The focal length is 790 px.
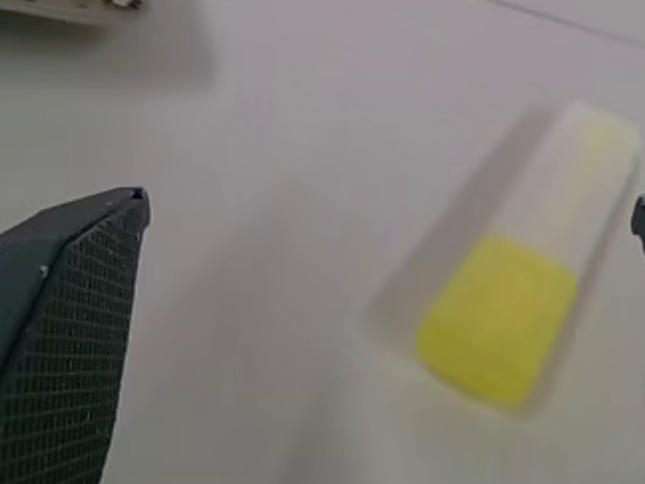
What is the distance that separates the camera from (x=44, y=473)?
0.225 feet

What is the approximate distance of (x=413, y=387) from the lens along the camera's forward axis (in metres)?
0.143

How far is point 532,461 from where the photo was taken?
0.438 ft

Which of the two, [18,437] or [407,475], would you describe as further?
[407,475]

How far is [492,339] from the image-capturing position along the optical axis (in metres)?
0.144

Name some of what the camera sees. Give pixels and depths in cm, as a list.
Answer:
- highlighter (530, 285): 15.4 cm

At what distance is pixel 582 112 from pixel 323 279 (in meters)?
0.111

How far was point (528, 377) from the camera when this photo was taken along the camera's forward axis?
5.58 inches

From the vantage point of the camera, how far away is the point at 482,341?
0.471 ft

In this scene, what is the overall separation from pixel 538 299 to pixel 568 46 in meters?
0.147

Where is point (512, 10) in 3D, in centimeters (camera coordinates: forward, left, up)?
(28.2, -7.0, 8.5)

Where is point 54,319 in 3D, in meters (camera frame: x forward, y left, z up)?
(0.071, 0.024, -0.007)

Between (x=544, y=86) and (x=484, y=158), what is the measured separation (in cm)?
5.5

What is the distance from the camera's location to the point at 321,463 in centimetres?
12.8

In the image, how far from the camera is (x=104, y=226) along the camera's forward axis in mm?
85

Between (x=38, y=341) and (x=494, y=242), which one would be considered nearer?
(x=38, y=341)

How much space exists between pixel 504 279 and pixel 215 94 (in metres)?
0.096
